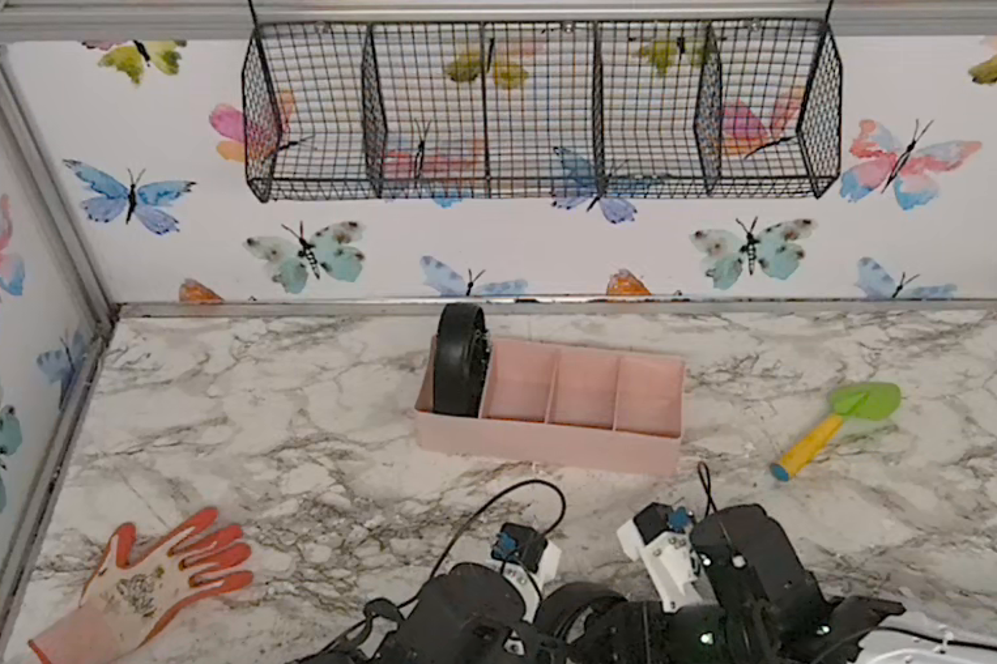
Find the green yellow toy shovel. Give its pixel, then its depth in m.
(863, 403), 1.117 m
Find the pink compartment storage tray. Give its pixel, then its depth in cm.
(562, 403), 114.4 cm
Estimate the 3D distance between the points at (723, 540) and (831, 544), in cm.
36.7
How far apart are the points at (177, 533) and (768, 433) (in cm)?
64.7
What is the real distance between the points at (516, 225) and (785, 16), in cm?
40.5
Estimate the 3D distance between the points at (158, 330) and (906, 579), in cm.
90.6
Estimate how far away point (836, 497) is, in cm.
106.3
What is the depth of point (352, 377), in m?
1.169
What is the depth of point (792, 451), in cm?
108.5
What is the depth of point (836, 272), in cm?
124.9
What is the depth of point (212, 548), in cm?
99.9
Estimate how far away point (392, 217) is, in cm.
119.5
